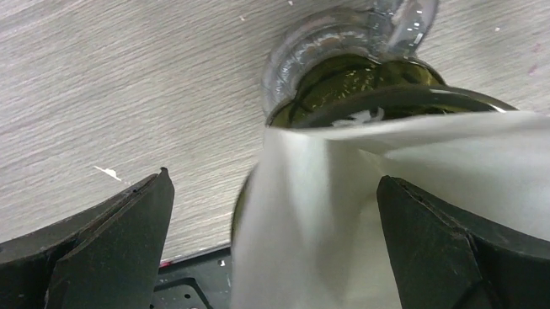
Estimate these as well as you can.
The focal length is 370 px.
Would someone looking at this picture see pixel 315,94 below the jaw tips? no
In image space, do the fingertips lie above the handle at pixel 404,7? no
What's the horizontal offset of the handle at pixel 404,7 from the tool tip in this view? right 2.5 inches
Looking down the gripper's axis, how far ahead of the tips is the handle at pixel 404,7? about 3.2 inches
